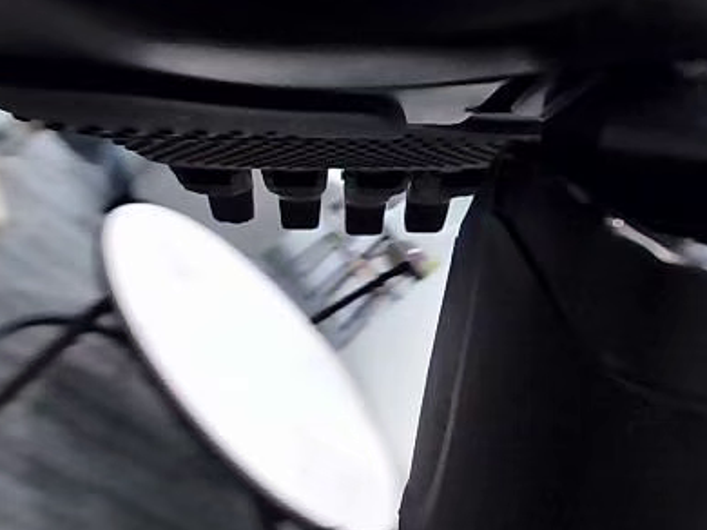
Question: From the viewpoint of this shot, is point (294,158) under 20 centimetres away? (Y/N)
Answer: Y

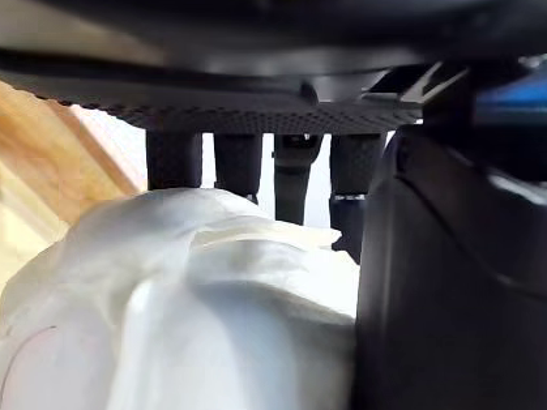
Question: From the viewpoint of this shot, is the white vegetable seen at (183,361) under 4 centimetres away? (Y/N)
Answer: N

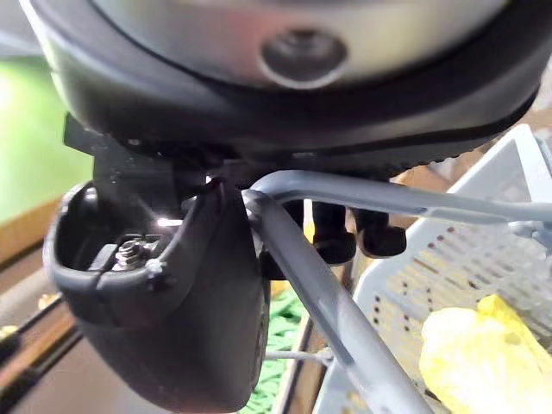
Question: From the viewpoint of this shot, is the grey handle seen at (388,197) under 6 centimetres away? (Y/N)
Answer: N

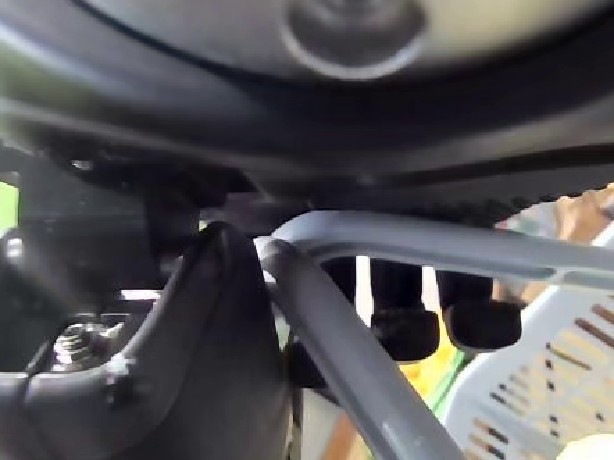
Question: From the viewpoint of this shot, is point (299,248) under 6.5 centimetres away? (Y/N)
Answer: N

